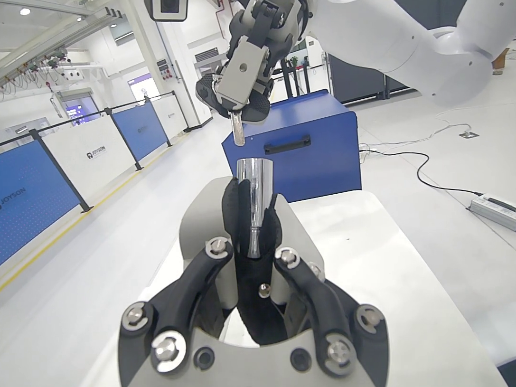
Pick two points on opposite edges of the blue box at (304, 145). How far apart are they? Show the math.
True size ≈ 40.1 cm
Opposite edges: (227, 160), (357, 136)
Size in pixels = sqrt((357 - 227)^2 + (160 - 136)^2) = 132 px
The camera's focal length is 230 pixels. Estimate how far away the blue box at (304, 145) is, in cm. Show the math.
Distance from the camera = focal length * true size / size in pixels = 230 * 40.1 / 132 = 69.9 cm
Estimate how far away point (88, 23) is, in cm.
416.6
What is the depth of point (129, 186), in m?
3.594
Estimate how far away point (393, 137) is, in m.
2.429
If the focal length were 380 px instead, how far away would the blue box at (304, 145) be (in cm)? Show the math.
Distance from the camera = focal length * true size / size in pixels = 380 * 40.1 / 132 = 115.4 cm
